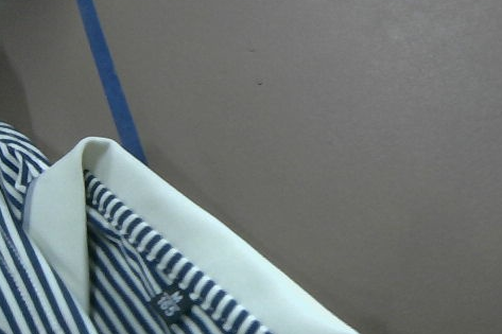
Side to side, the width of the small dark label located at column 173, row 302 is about 1.3 cm.
